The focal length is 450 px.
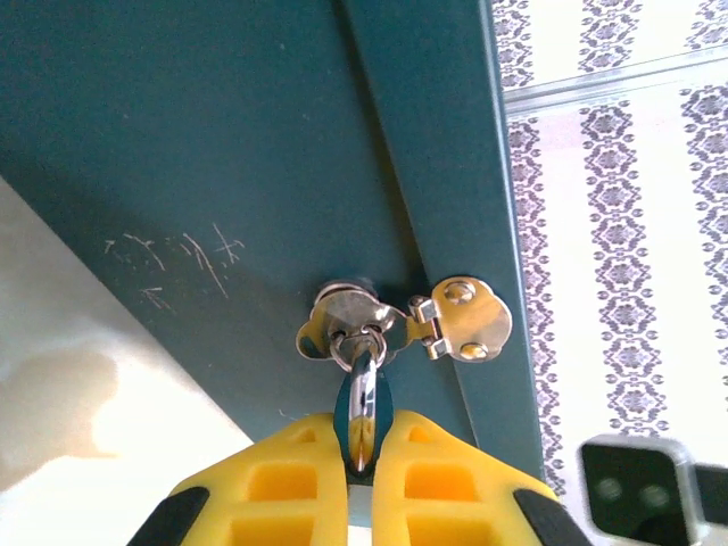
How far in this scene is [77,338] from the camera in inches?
4.01

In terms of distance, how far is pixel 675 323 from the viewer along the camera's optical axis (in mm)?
607

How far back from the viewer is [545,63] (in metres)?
0.671

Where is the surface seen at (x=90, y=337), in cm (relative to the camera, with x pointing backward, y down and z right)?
(-10.4, 1.4, -6.3)

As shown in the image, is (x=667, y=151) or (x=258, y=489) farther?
(x=667, y=151)

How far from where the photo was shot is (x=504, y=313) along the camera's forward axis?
84 mm

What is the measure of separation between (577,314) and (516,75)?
381 millimetres

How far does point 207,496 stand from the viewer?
0.061m

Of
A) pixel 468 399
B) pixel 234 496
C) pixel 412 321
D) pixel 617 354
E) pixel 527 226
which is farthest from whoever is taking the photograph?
pixel 527 226

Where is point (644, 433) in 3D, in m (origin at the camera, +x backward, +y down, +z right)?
(-0.596, 0.212, 0.388)

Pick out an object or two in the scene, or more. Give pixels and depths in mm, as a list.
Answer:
- padlock [362, 400]: 76 mm
- hasp [461, 321]: 86 mm

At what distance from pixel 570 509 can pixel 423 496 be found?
2.209ft

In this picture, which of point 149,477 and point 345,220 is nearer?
point 345,220

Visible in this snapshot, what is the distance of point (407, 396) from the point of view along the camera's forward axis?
0.377 feet

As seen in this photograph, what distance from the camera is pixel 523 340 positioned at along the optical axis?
0.300 ft

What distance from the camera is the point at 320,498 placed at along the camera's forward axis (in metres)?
0.062

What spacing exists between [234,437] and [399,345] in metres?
0.086

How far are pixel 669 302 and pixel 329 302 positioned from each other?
0.688 metres
